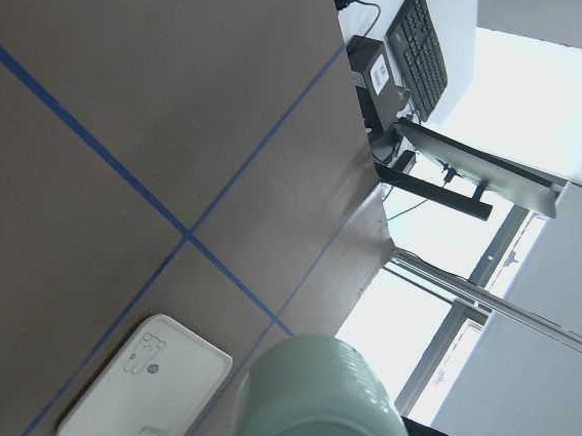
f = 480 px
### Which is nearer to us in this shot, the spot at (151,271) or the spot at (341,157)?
The closer one is the spot at (151,271).

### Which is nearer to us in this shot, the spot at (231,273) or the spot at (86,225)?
The closer one is the spot at (86,225).

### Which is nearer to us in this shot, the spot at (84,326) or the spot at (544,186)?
The closer one is the spot at (84,326).

